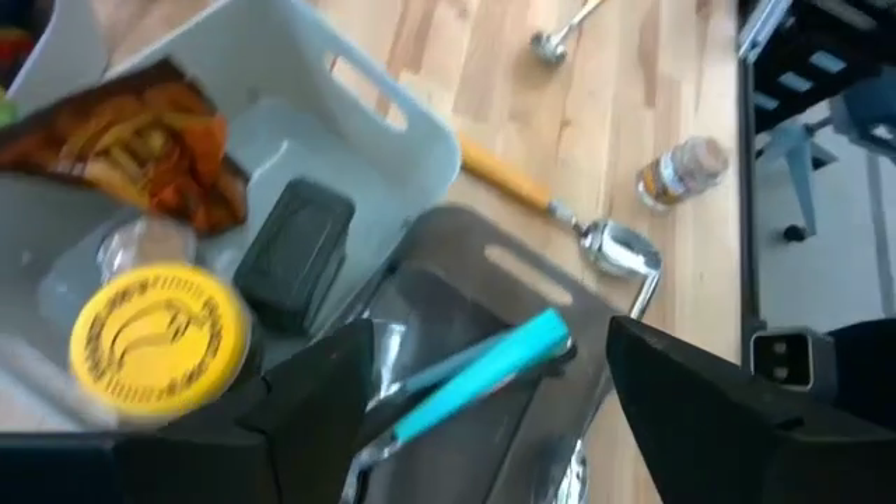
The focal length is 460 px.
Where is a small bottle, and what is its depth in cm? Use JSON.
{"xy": [683, 167], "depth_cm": 32.9}
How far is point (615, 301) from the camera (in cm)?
33.4
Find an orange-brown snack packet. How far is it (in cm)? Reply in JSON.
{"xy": [147, 129], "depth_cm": 18.8}
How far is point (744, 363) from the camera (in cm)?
35.3
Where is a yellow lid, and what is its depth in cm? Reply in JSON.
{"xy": [160, 332], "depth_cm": 14.1}
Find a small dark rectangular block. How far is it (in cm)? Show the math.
Location: (293, 252)
Edges: (265, 325), (324, 186)
Span in pixels = √((324 − 265)² + (325 − 186)²) = 151 px
Actual span ≈ 6.5 cm
Depth = focal length × actual span ÷ span in pixels = 460 × 6.5 ÷ 151 = 19.8 cm
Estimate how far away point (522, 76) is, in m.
0.361
